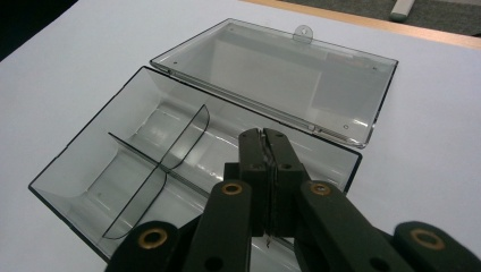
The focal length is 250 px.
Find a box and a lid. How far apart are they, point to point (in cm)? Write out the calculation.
Box: pixel (250, 76), depth ≈ 23.8 cm
Lid: pixel (313, 83), depth ≈ 22.3 cm
Gap in the image plane ≈ 5.8 cm
Depth gap = 23.8 - 22.3 = 1.5 cm
Distance = sqrt(gap in the image plane^2 + depth gap^2) = sqrt(5.8^2 + 1.5^2) = 6.0 cm
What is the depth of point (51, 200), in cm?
16.7
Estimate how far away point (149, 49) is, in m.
0.294
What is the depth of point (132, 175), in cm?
20.8
